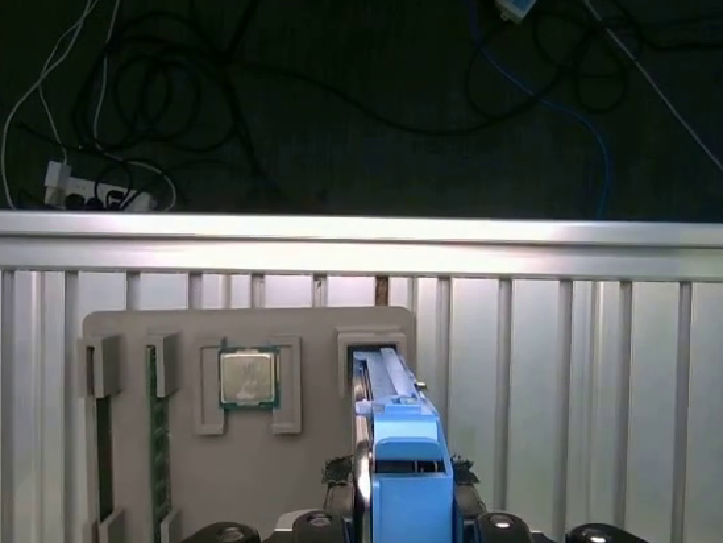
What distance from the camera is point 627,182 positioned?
1.153 metres

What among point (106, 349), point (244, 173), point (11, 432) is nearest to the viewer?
point (106, 349)

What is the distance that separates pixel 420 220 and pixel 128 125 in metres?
1.016

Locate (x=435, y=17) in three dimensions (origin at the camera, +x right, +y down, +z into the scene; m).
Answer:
(0.161, -0.553, 1.147)

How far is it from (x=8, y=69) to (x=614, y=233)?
4.312 ft

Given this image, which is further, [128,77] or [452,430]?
[128,77]

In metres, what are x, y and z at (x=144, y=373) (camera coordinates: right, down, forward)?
(-0.135, 0.064, 0.322)

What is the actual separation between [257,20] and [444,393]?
1059 mm

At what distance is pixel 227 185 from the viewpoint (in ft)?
3.726

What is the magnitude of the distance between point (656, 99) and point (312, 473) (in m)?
1.194

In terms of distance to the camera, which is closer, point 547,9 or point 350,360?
point 350,360

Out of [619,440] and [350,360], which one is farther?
[619,440]

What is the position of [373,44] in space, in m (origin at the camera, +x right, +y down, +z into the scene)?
(0.026, -0.493, 1.144)

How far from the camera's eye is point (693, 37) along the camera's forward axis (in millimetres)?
1159

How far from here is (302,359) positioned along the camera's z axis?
1.062 feet

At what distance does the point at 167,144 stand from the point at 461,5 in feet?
2.325

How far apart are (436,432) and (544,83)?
1.174m

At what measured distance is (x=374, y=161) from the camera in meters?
1.141

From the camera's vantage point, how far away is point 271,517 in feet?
1.060

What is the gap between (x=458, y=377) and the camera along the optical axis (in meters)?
0.333

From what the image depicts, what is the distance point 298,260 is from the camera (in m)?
0.333

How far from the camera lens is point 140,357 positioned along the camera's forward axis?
12.68 inches

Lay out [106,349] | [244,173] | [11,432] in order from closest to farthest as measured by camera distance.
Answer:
[106,349], [11,432], [244,173]
